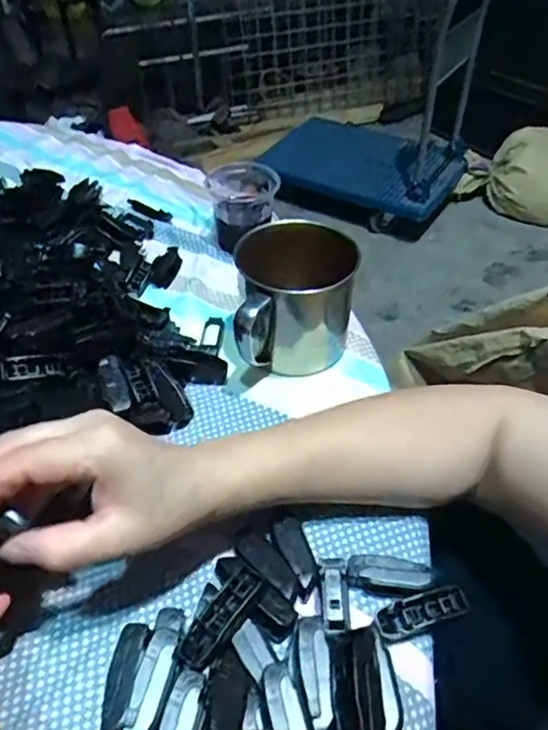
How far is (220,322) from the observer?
1.599 ft

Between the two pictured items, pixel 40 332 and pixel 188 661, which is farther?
pixel 40 332

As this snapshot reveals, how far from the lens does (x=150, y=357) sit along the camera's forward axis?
0.431 meters

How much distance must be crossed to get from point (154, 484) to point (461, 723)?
0.323 metres

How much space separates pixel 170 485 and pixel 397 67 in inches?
90.51

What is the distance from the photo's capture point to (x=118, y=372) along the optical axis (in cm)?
40.8

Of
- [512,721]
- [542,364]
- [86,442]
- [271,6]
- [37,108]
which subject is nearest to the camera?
[86,442]

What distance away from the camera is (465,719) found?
419 millimetres

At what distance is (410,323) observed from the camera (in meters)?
1.666

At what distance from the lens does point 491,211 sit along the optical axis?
2.110 meters

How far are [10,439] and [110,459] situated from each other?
0.161 feet

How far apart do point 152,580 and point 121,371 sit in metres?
0.151

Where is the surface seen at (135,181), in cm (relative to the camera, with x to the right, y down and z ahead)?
(-16.6, -22.0, 67.0)

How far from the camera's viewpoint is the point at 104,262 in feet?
1.797

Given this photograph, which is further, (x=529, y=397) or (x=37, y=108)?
(x=37, y=108)

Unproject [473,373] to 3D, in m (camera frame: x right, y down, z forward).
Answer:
(0.349, 0.015, 0.978)

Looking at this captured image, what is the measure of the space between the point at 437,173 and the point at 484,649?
5.618ft

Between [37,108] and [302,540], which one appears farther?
[37,108]

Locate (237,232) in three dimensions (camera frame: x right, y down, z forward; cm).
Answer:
(-3.5, -12.9, 54.8)

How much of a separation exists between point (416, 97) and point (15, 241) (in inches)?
84.05

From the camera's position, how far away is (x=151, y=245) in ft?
1.869

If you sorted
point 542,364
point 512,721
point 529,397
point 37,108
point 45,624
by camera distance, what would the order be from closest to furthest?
1. point 45,624
2. point 529,397
3. point 512,721
4. point 542,364
5. point 37,108

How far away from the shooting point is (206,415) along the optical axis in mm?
423
